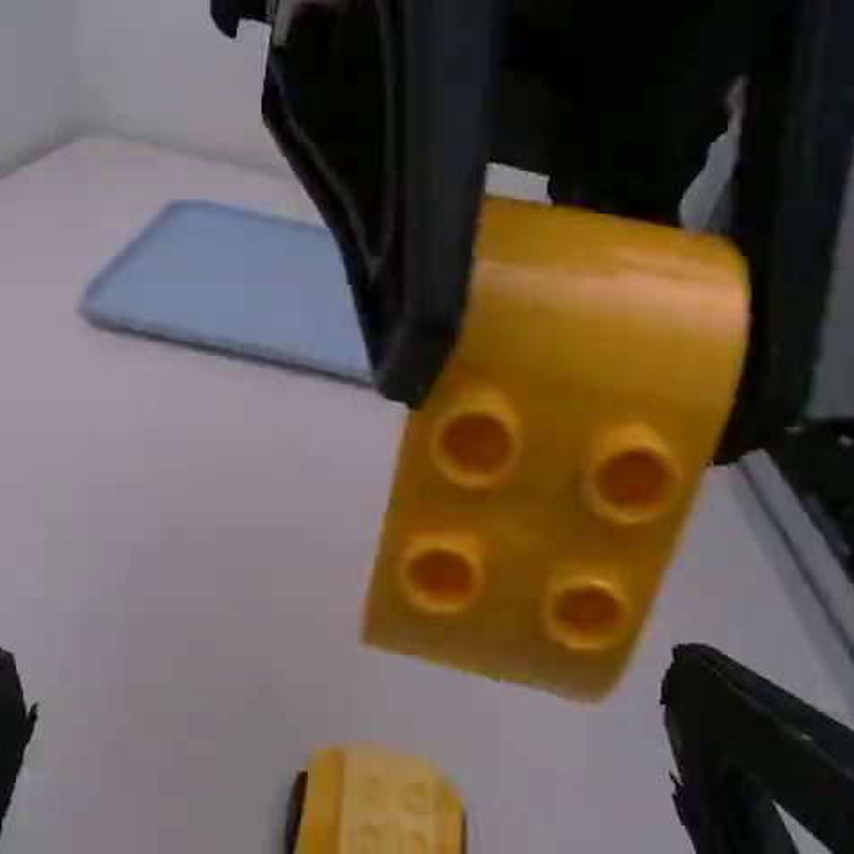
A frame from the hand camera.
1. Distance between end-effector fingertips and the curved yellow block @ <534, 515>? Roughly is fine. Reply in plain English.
approx 4 cm
